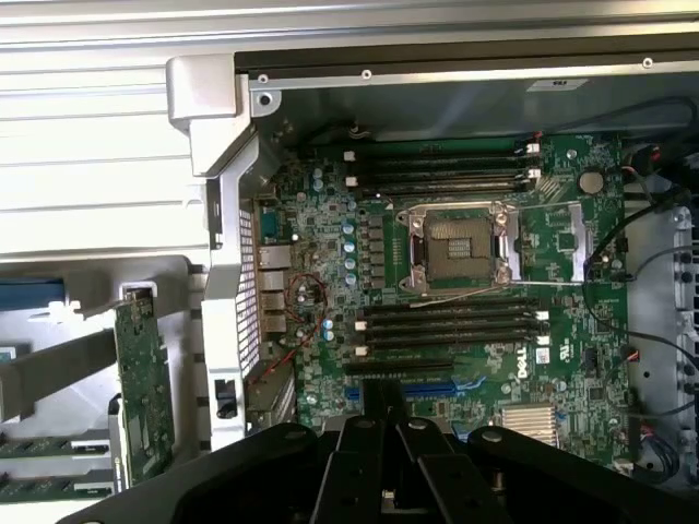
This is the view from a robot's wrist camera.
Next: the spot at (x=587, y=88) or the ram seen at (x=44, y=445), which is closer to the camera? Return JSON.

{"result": "spot at (x=587, y=88)"}

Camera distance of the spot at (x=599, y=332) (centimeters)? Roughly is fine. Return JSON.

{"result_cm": 36}

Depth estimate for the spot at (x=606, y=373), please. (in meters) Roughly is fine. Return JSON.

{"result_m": 0.36}

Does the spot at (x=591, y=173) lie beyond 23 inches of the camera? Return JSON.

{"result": false}

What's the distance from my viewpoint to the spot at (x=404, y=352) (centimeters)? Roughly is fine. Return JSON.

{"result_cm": 36}

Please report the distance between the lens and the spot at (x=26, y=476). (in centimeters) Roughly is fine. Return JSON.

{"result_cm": 37}

